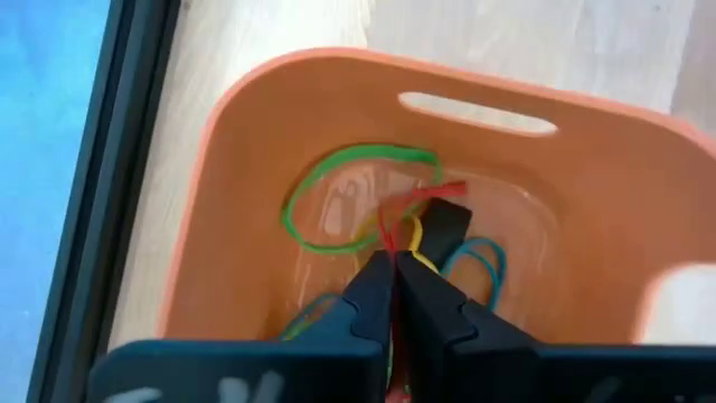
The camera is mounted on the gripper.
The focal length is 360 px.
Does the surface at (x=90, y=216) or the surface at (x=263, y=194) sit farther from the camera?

surface at (x=90, y=216)

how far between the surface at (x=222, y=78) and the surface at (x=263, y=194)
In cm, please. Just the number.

8

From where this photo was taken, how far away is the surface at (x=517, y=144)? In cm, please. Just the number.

13

